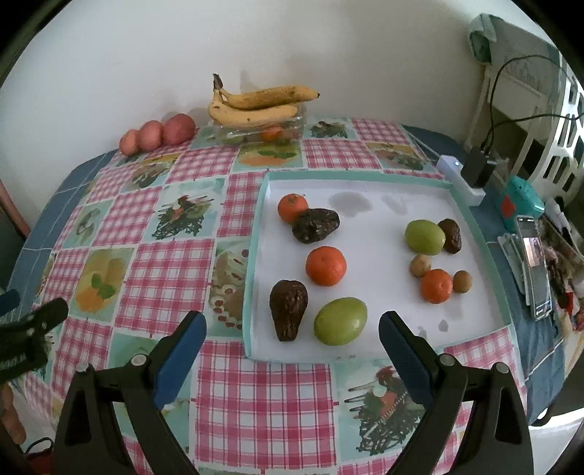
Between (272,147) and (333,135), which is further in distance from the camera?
(333,135)

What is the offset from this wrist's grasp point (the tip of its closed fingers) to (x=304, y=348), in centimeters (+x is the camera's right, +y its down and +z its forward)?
(1.1, 5.1, 5.7)

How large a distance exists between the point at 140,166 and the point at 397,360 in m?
0.529

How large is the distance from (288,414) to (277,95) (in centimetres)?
47.0

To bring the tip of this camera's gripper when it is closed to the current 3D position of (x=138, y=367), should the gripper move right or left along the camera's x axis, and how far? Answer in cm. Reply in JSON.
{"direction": "left", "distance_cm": 5.6}

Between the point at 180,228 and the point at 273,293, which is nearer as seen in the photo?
the point at 273,293

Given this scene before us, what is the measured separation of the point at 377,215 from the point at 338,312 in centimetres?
15.6

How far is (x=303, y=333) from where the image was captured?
0.638ft

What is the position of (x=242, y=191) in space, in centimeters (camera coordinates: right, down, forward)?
(-7.0, -8.5, 30.9)

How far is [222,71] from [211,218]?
1.260 ft

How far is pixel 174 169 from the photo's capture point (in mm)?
353

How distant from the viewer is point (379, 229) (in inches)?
10.17

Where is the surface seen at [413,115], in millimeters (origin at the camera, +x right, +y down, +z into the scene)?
(322, -355, 444)

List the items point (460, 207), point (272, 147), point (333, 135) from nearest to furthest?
point (460, 207) → point (272, 147) → point (333, 135)

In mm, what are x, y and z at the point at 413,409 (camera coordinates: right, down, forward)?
(112, 145, 144)

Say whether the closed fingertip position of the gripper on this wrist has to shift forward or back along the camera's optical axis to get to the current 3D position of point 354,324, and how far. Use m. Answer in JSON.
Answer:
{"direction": "forward", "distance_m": 0.039}

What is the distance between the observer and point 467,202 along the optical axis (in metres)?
0.294

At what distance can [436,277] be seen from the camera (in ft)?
0.618

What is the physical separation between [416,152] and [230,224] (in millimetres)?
395

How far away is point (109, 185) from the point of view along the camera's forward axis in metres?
0.354

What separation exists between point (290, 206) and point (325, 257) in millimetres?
78

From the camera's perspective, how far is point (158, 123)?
40.0 centimetres

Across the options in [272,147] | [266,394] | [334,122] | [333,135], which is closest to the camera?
[266,394]

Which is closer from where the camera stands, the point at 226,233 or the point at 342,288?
the point at 342,288

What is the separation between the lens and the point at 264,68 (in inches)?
14.82

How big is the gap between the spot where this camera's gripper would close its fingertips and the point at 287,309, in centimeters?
5.6

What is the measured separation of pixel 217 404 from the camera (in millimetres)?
156
